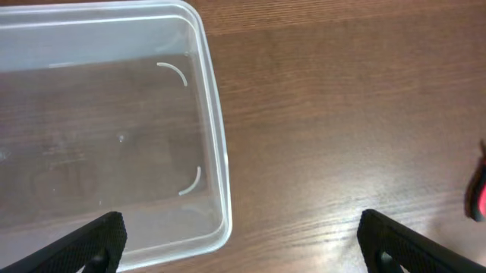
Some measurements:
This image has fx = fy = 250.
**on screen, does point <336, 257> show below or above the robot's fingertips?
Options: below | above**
below

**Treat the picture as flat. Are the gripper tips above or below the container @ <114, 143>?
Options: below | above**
below

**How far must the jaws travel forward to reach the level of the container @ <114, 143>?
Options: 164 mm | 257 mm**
164 mm

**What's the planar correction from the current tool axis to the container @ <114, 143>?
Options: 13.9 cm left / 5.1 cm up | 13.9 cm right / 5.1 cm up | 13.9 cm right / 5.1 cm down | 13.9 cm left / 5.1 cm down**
13.9 cm left / 5.1 cm down

